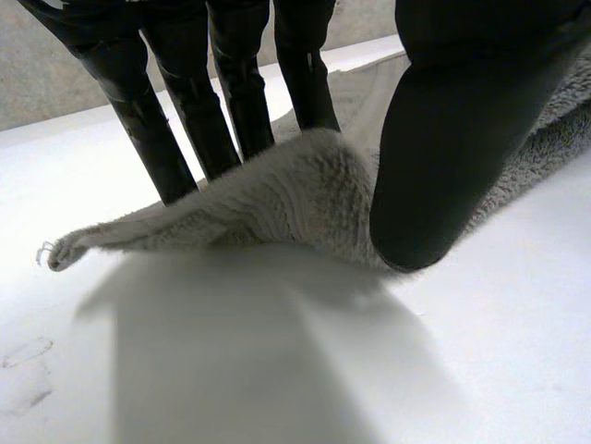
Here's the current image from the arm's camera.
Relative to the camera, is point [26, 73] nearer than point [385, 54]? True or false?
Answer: true
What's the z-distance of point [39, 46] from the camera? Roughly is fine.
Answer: 21 in
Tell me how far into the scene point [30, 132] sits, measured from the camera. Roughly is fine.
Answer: 20 in
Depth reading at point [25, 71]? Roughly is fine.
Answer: 21 in
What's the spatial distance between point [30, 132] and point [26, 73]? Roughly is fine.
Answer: 4 in
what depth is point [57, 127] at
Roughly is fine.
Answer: 20 in
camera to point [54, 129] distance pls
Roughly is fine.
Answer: 20 in
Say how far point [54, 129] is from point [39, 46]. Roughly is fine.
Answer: 6 in
